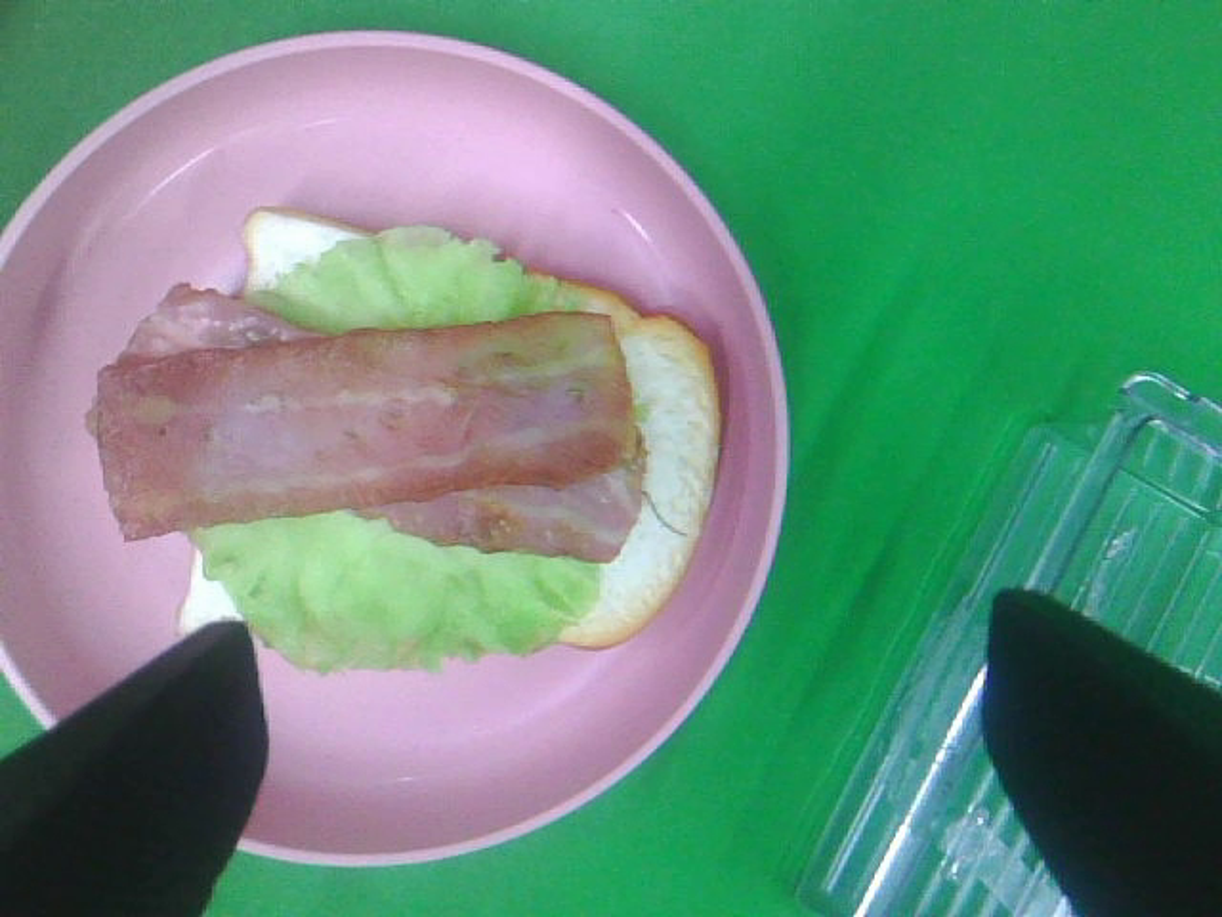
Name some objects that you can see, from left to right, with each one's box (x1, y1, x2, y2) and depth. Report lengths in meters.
1. pink plate: [0, 32, 787, 865]; 0.249 m
2. bacon slice: [94, 313, 636, 539]; 0.235 m
3. bacon slice: [118, 283, 315, 361]; 0.223 m
4. green lettuce leaf: [193, 227, 600, 671]; 0.246 m
5. bread slice: [244, 208, 720, 648]; 0.260 m
6. bacon slice: [361, 460, 643, 562]; 0.252 m
7. clear plastic container: [798, 374, 1222, 917]; 0.317 m

